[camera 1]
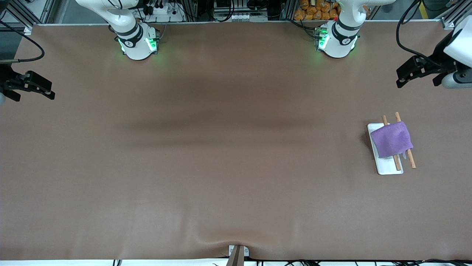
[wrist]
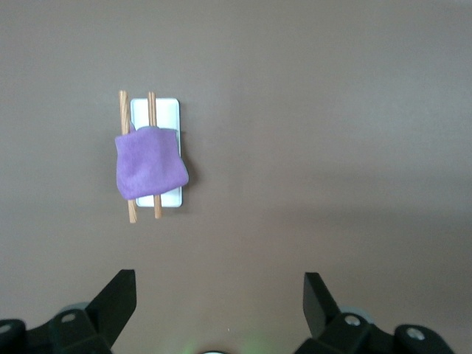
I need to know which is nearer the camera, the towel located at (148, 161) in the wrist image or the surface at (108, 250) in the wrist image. the towel located at (148, 161) in the wrist image
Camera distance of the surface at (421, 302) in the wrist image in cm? 66.8 cm
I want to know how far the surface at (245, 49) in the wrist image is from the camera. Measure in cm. 60.3 cm
